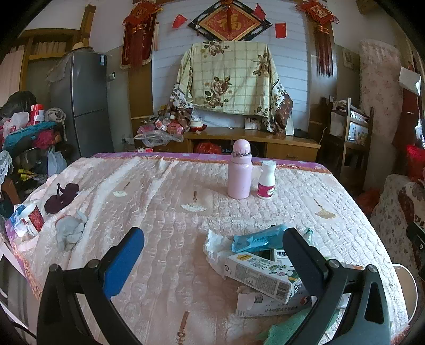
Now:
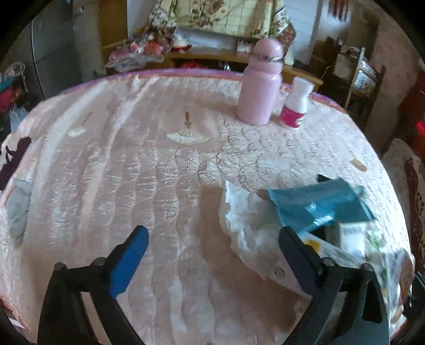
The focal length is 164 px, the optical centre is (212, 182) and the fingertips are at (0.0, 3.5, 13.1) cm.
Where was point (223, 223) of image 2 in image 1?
[203, 248]
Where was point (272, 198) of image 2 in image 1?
[235, 238]
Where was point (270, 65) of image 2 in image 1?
[241, 158]
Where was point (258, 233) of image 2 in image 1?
[220, 252]
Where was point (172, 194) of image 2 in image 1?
[181, 236]
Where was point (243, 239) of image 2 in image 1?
[211, 254]
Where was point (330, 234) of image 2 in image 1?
[271, 255]
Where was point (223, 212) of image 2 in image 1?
[205, 243]
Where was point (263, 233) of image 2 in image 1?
[222, 252]
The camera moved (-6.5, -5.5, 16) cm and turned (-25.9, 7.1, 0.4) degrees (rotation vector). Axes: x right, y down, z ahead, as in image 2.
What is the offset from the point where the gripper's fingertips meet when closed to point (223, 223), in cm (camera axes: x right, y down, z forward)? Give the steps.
Match in image 1: (203, 248)
Lens distortion: too large to triangulate
Depth by eye ~ 15.9 cm
Right of the camera = (x - centre x) * depth / focal length = (223 - 212) * 15.9 / 164 = 1.1 cm
Down from the camera = (y - centre y) * depth / focal length = (223 - 182) * 15.9 / 164 = 4.0 cm
From the fingertips = (right, down, depth) - fingertips = (1.1, 4.0, 15.9) - (0.0, 3.5, 13.1) = (1.1, 0.5, 2.8) cm
Between the fingers? no
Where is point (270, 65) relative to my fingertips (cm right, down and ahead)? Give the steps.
Match in image 1: (241, 158)
Lens distortion: too large to triangulate
Depth by eye ~ 19.5 cm
Right of the camera ~ 9.1 cm
Down from the camera ~ -18.4 cm
From the fingertips = (right, down, depth) - fingertips = (9.1, -18.4, 19.5) - (0.0, 3.5, 13.1) = (9.1, -21.9, 6.4) cm
Between the fingers? no
